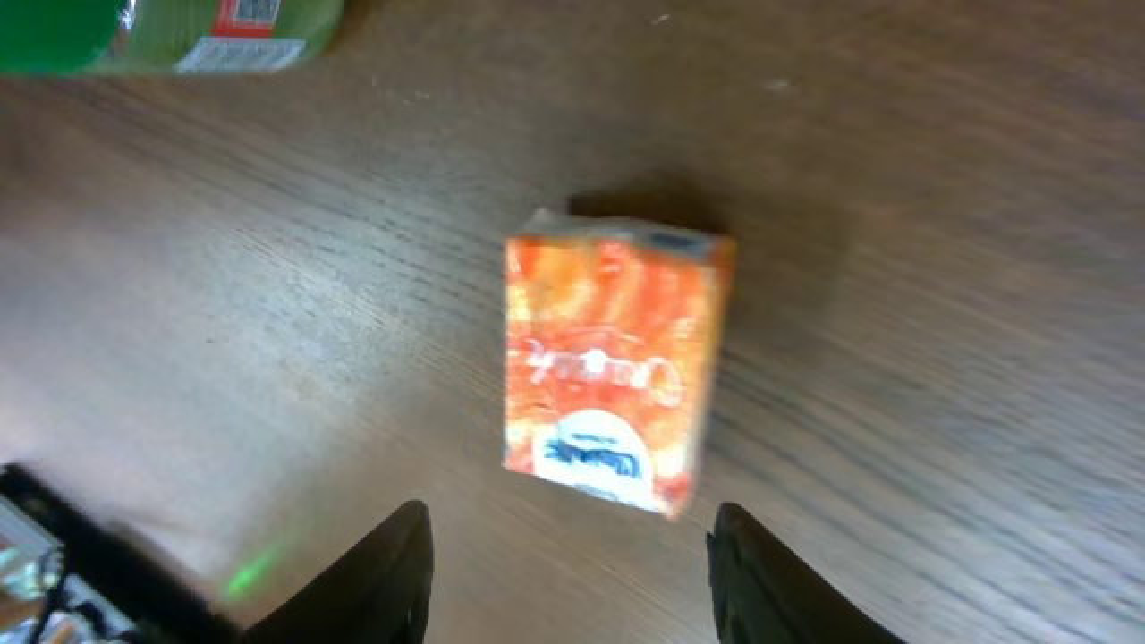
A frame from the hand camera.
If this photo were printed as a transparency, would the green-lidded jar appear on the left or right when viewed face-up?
left
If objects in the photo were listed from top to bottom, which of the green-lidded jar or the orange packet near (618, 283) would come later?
the orange packet
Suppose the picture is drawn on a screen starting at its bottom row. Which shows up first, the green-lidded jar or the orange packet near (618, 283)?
the orange packet
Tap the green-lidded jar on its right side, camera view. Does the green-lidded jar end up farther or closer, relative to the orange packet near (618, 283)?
farther
